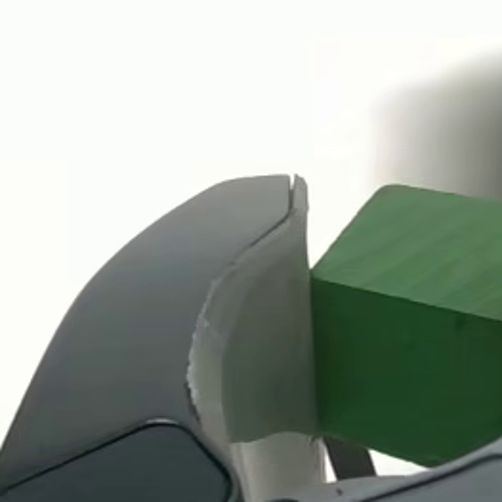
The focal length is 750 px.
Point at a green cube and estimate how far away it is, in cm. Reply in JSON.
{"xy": [422, 323], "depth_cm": 11.3}
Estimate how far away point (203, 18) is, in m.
0.243
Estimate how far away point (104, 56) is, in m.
0.262
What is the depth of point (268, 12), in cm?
23.6
